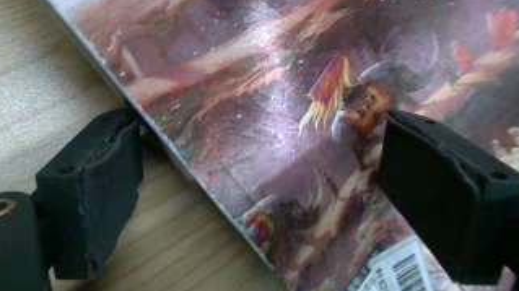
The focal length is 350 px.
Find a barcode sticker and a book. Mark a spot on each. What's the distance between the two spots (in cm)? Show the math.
Barcode sticker: at (399, 270), depth ≈ 9.3 cm
Book: at (267, 25), depth ≈ 9.1 cm
Gap across the image ≈ 7.4 cm
Depth gap = 9.3 − 9.1 = 0.2 cm
Total distance = √(gap across the image² + depth gap²) = √(7.4² + 0.2²) = 7.4 cm
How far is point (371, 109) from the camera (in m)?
0.097
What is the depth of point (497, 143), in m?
0.111
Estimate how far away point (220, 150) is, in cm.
8.2
